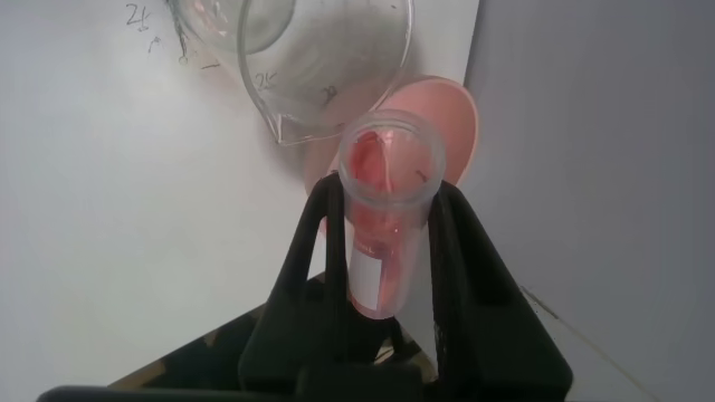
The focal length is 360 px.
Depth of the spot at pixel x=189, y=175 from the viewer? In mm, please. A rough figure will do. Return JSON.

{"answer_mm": 253}

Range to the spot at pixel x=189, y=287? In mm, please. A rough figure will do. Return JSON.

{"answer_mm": 313}

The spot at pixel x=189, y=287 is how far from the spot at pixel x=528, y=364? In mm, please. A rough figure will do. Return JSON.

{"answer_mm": 305}

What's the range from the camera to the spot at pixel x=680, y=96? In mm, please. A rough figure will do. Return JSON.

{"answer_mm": 228}

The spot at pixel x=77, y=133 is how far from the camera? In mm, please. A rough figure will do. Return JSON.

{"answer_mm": 199}

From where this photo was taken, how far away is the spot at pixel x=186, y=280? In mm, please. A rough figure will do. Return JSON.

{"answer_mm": 307}

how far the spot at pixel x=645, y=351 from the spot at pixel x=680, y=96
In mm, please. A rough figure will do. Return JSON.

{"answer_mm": 223}

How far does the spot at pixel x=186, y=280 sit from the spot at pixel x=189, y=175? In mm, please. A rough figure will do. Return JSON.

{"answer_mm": 104}

